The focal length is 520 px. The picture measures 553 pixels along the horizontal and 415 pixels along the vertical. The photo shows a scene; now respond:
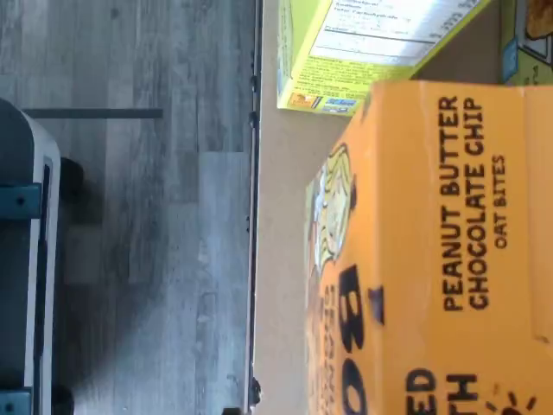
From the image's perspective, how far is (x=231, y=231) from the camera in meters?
0.970

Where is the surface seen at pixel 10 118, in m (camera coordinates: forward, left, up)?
(0.645, 0.336, 0.121)

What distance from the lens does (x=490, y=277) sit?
0.371ft

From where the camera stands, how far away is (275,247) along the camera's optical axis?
0.259 metres

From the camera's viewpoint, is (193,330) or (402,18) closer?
(402,18)

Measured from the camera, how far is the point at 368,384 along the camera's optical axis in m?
0.114

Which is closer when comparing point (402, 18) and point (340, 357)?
point (340, 357)

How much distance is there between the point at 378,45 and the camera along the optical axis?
0.606ft

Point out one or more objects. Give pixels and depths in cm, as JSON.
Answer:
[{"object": "orange box", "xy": [432, 259], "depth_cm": 11.3}, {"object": "tan shelf board", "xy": [281, 259], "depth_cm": 25.8}]

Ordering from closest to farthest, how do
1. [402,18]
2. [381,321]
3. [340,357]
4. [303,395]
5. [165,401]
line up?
[381,321] → [340,357] → [402,18] → [303,395] → [165,401]

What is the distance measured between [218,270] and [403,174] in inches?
34.01

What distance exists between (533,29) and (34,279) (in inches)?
23.66

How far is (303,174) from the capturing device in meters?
0.264

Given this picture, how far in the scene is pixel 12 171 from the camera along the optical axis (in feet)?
2.089

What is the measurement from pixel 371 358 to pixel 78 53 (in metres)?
1.031

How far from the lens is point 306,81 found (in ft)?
0.735

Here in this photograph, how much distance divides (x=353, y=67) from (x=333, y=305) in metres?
0.100

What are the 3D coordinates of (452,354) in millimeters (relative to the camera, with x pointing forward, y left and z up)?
(110, -35, -29)
